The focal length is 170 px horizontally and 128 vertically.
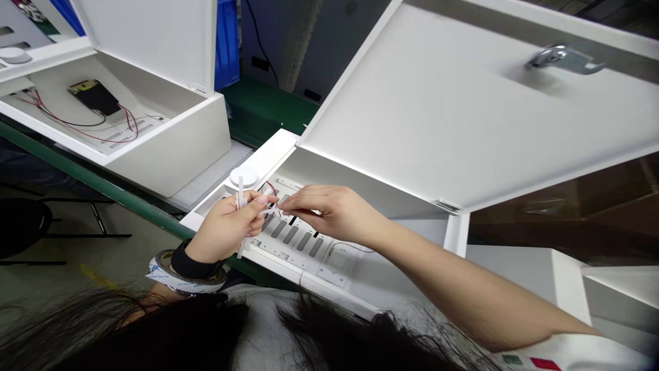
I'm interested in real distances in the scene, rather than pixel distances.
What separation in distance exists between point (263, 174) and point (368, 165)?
208 mm

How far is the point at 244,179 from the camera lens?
0.823 ft

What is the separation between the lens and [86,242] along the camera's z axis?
66.7 centimetres

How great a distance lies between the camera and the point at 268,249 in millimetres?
439

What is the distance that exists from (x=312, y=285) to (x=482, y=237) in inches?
29.87

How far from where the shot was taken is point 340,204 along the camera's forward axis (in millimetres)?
188

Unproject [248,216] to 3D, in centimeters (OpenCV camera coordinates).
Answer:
(-9.2, 4.9, 18.3)

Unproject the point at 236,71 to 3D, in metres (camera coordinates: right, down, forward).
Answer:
(-0.373, -0.636, 0.622)

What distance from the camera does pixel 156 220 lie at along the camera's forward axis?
0.346m

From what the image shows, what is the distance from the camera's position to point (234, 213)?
0.177 m

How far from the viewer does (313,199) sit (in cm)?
19.7

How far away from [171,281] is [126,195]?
0.457 meters

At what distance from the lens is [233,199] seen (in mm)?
195

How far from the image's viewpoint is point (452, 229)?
0.407 m

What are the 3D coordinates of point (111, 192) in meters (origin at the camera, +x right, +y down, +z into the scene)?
(-0.590, 0.025, 0.308)
